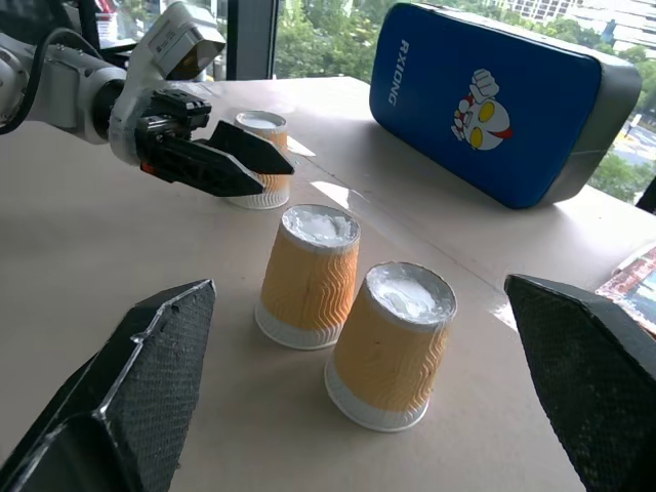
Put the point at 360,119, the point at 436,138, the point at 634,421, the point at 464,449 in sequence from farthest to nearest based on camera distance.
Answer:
the point at 360,119
the point at 436,138
the point at 464,449
the point at 634,421

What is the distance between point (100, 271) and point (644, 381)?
1.120ft

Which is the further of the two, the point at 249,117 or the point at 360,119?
the point at 360,119

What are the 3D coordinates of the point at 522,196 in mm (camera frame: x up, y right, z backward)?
(64, 250, -503)

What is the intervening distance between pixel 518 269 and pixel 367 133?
0.343m

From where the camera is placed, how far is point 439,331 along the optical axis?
21.5 cm

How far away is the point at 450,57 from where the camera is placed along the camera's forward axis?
0.535 m

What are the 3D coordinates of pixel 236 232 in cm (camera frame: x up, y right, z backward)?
(1.4, -8.3, -38.9)

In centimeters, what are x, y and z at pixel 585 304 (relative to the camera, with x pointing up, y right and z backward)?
(-1.0, 4.8, -7.2)

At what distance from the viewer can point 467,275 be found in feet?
1.271

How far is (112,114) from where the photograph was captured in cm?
29.1

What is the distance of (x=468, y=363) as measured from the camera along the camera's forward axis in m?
0.297

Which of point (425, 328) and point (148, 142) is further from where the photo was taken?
point (148, 142)

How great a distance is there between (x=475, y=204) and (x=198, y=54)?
1.212ft

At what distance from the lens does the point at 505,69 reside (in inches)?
18.66

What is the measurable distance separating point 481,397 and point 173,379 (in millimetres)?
253

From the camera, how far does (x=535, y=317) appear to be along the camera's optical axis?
0.086 m

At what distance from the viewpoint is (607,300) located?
74mm

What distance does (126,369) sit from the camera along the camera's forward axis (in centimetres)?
6.1

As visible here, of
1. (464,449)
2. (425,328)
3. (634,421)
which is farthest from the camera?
(464,449)

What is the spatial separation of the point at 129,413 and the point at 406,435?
0.220m

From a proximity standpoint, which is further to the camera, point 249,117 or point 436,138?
point 436,138

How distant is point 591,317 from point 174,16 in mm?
310
